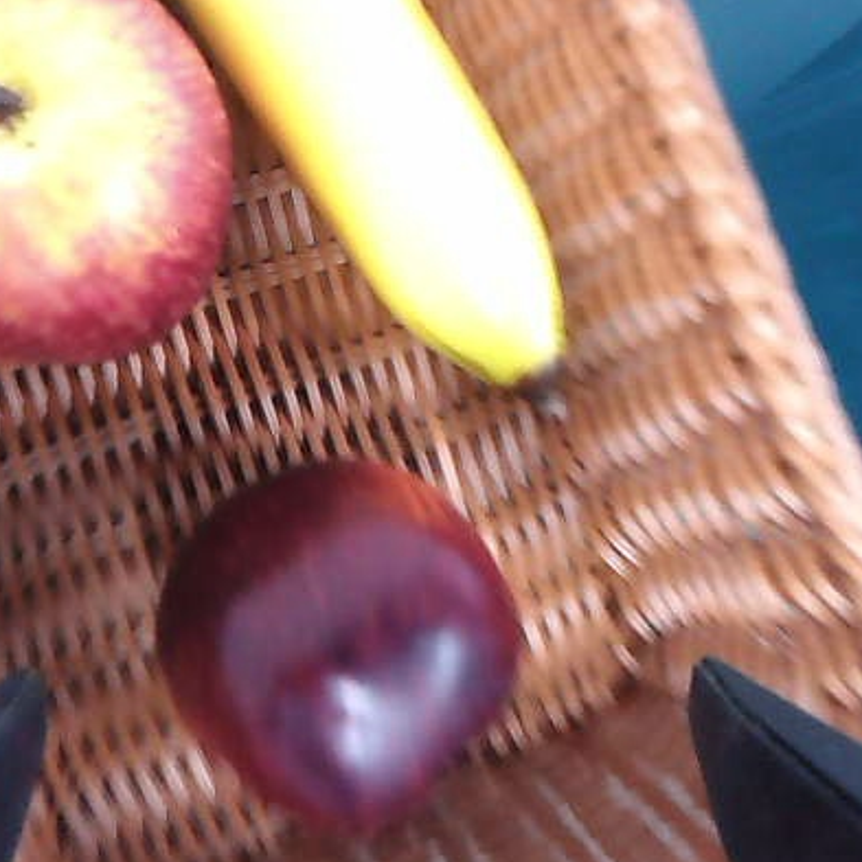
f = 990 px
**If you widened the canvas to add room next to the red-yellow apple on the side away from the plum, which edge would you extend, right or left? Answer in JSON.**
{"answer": "left"}

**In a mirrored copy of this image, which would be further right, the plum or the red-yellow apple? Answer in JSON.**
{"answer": "the red-yellow apple"}

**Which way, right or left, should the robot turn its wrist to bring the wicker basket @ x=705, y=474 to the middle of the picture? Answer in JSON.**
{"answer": "right"}

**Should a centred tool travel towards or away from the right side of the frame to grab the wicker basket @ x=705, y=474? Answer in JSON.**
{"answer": "towards"}

